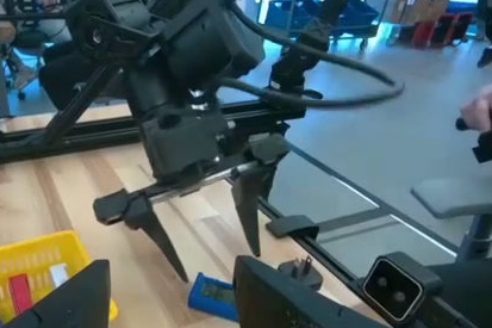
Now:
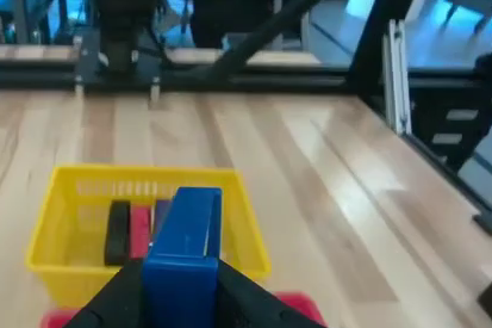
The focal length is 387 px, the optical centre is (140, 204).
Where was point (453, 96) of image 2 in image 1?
[251, 122]
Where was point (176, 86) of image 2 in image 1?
[14, 156]
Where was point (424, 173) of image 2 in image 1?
[230, 195]
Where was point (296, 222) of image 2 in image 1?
[128, 265]
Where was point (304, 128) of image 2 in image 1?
[133, 174]
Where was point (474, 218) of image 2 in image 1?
[266, 226]
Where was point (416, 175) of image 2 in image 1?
[224, 199]
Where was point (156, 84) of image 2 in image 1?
out of view
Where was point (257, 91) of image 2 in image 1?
[91, 147]
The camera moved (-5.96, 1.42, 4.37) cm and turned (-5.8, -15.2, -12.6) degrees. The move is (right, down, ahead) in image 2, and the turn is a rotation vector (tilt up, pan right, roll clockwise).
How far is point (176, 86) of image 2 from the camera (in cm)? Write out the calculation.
Same point in image 1: (14, 156)
Lens distortion: small
Without the rotation = (14, 156) rotated by (5.8, 15.2, 12.6) degrees = (136, 104)
Parallax in x = 136 - 176 = -40 px
Pixels from centre = 136 - 140 = -4 px
Depth = (focal length × move right - pixels from centre × move ahead) / parallax = (387 × (-5.96) - (-4) × 4.37) / (-40) = (-2306.52 - (-17.48)) / (-40) = -2289.04 / (-40) = 57.2 cm
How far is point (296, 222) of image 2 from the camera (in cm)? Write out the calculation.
Same point in image 1: (128, 265)
Lens distortion: small
Without the rotation = (128, 265) rotated by (5.8, 15.2, 12.6) degrees = (222, 234)
Parallax in x = 222 - 296 = -74 px
Pixels from centre = 222 - 140 = 82 px
Depth = (focal length × move right - pixels from centre × move ahead) / parallax = (387 × (-5.96) - 82 × 4.37) / (-74) = (-2306.52 - 358.34) / (-74) = -2664.86 / (-74) = 36.0 cm
